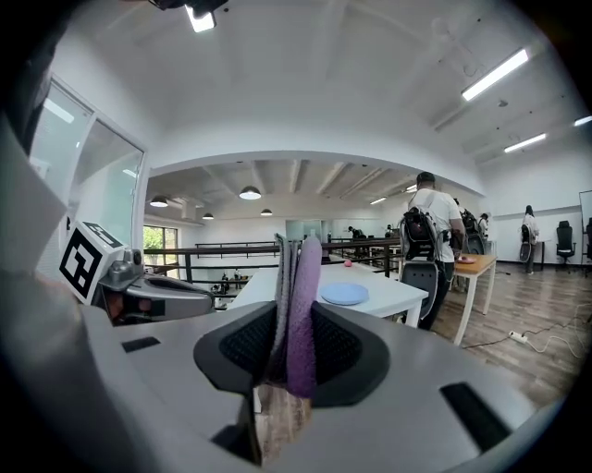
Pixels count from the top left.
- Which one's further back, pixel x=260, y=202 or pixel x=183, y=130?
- pixel x=260, y=202
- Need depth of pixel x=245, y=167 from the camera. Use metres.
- 4.3 metres
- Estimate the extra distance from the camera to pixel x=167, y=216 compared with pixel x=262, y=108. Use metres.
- 3.0 metres
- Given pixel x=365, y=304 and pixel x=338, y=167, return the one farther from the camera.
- pixel x=338, y=167
